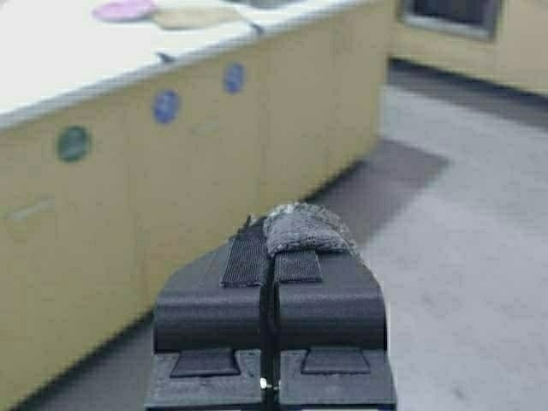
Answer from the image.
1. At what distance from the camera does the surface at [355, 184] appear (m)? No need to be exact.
Depth: 2.4 m.
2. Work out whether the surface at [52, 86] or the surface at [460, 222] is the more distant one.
The farther one is the surface at [460, 222].
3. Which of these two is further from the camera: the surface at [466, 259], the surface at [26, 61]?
It would be the surface at [466, 259].
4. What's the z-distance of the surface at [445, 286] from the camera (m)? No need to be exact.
It's roughly 1.9 m from the lens.
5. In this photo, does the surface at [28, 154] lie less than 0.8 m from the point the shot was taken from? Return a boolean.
false
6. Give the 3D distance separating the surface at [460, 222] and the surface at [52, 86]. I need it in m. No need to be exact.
Around 1.6 m, point to point.
